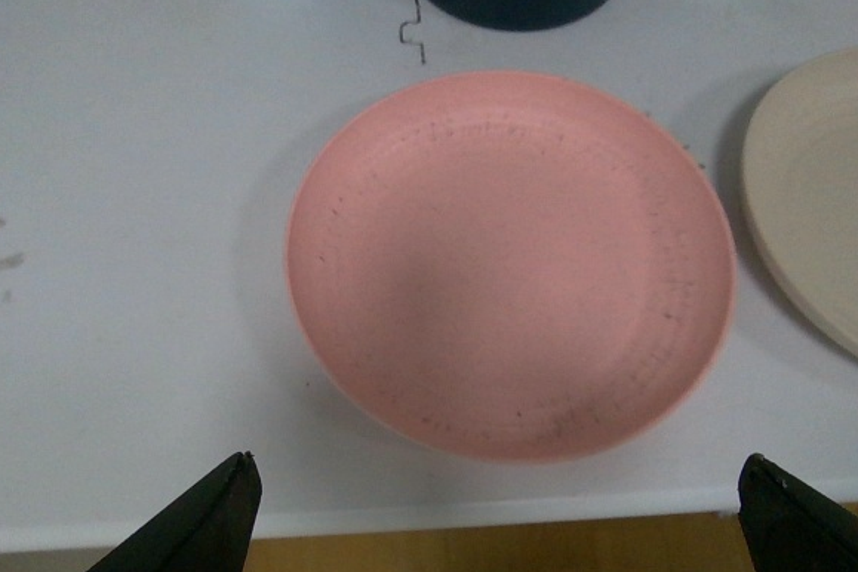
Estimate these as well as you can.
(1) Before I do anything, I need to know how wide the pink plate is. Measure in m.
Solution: Maybe 0.223 m.
